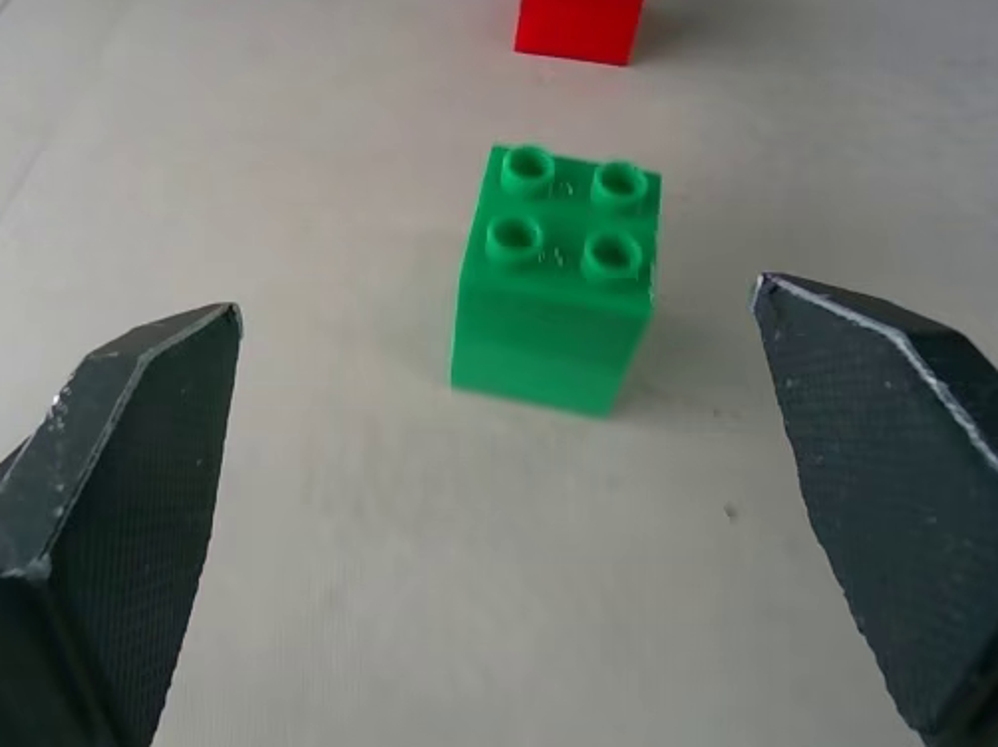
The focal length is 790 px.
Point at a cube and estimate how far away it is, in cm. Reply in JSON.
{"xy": [553, 312], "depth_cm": 12.6}
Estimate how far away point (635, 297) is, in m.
0.123
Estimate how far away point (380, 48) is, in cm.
20.1
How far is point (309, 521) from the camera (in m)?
0.132
